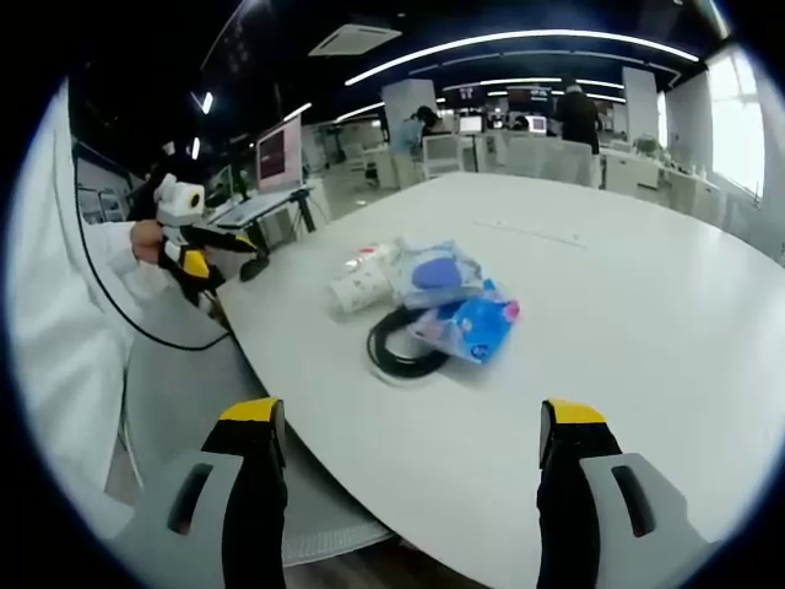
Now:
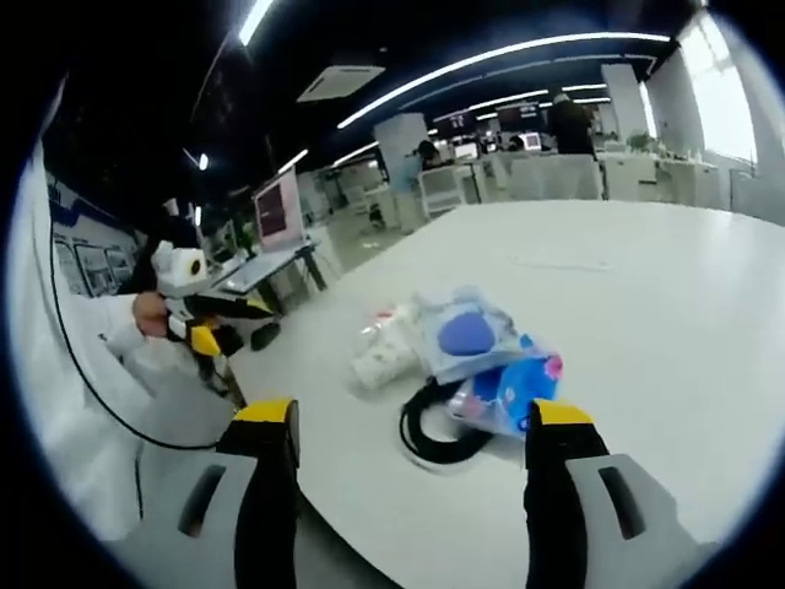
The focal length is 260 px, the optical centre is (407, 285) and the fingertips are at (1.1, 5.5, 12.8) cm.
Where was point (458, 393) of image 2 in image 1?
[422, 318]
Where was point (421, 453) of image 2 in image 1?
[383, 366]
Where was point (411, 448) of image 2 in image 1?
[375, 362]
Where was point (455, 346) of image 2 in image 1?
[426, 281]
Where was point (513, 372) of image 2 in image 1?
[472, 306]
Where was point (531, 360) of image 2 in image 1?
[492, 303]
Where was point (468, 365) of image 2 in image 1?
[434, 296]
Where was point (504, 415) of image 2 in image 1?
[459, 338]
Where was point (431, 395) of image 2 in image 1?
[398, 320]
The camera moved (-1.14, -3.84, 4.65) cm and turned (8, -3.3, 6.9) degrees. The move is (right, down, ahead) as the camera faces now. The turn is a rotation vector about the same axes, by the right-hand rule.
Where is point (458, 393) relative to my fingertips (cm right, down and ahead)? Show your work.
Same point in image 1: (422, 318)
Lens distortion: too large to triangulate
Depth by eye ≈ 27.1 cm
Right of the camera ≈ 5.7 cm
Down from the camera ≈ 12.1 cm
From the fingertips = (right, down, depth) − fingertips = (5.7, 12.1, 27.1) − (1.1, 5.5, 12.8) = (4.6, 6.6, 14.3) cm
Between the fingers? no
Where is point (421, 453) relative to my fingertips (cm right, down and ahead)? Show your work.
Same point in image 1: (383, 366)
Lens distortion: too large to triangulate
Depth by eye ≈ 23.0 cm
Right of the camera ≈ 1.4 cm
Down from the camera ≈ 17.5 cm
From the fingertips = (right, down, depth) − fingertips = (1.4, 17.5, 23.0) − (1.1, 5.5, 12.8) = (0.3, 12.0, 10.2) cm
Between the fingers? no
